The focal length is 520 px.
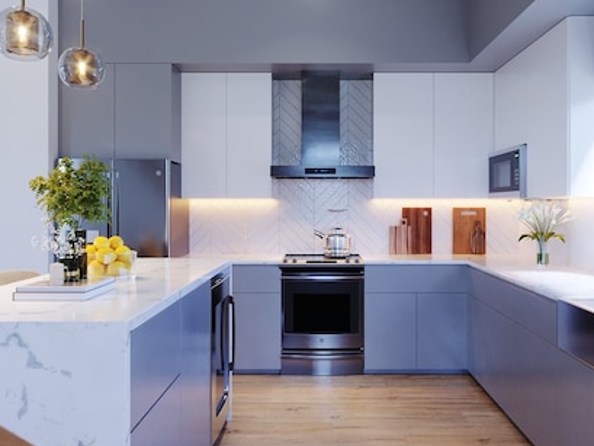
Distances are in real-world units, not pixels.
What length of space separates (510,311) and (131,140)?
2.98 m

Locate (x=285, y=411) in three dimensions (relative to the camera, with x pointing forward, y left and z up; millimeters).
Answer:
(3385, 69, -1197)

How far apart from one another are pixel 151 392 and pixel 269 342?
7.71 ft

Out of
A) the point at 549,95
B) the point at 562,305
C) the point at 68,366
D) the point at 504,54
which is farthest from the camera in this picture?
the point at 504,54

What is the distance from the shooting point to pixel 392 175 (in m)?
4.29

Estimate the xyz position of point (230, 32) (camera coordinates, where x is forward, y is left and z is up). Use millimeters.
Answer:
(4049, 515, 1480)

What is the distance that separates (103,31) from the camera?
4087 millimetres

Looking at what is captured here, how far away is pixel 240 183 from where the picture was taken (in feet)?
14.2

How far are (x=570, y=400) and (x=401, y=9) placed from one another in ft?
9.89

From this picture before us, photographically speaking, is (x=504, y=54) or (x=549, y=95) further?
(x=504, y=54)

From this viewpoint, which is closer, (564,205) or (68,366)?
(68,366)

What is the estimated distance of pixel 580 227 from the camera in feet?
10.8

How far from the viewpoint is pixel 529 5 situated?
277 centimetres

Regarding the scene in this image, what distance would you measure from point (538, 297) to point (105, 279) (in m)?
2.06

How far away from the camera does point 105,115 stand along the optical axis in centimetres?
412

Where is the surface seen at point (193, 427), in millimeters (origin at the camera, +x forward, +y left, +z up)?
(2376, 452, -903)

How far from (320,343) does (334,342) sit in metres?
0.11

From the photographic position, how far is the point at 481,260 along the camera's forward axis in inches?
155

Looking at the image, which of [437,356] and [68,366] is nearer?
[68,366]

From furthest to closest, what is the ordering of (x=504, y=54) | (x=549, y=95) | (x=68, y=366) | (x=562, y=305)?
1. (x=504, y=54)
2. (x=549, y=95)
3. (x=562, y=305)
4. (x=68, y=366)

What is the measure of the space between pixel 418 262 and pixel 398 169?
81 cm

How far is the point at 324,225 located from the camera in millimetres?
4626

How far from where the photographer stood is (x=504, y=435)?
300 cm
